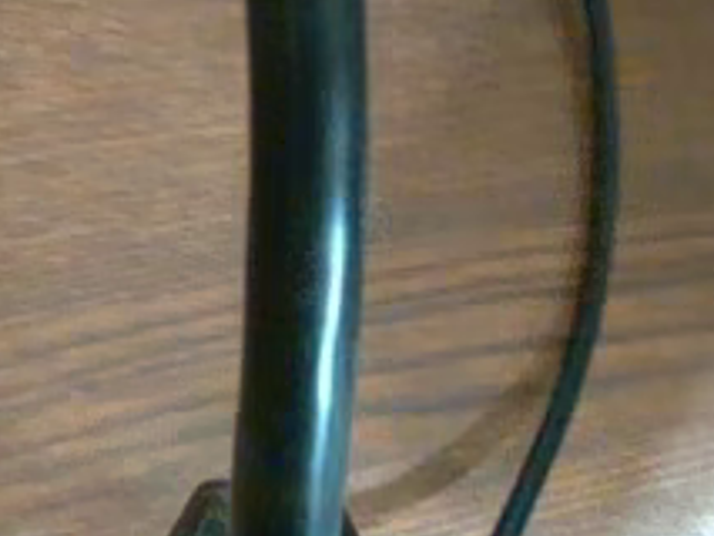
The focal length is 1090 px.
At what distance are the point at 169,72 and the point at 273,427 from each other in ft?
0.540

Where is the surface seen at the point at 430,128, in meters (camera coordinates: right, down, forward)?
(0.016, -0.032, 0.244)

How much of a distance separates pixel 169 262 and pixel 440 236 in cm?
6.2

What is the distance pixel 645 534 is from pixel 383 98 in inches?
4.67

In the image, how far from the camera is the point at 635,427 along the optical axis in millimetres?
264

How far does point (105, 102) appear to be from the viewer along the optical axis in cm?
21.4

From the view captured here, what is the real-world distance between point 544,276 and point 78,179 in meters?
0.109

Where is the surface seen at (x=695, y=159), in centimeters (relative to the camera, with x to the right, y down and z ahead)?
(8.4, -2.8, 27.5)

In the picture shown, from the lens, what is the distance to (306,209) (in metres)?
0.064

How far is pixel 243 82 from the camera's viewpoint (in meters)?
0.226

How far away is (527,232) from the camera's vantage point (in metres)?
0.254

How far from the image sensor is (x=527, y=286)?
0.831 ft

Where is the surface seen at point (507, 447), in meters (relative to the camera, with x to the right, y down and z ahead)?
(0.033, 0.039, 0.250)

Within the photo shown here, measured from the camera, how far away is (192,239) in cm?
22.0

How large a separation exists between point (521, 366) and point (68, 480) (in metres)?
0.103

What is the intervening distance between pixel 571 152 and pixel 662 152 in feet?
0.088

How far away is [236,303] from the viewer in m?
0.224

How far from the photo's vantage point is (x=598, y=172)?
26.2 cm
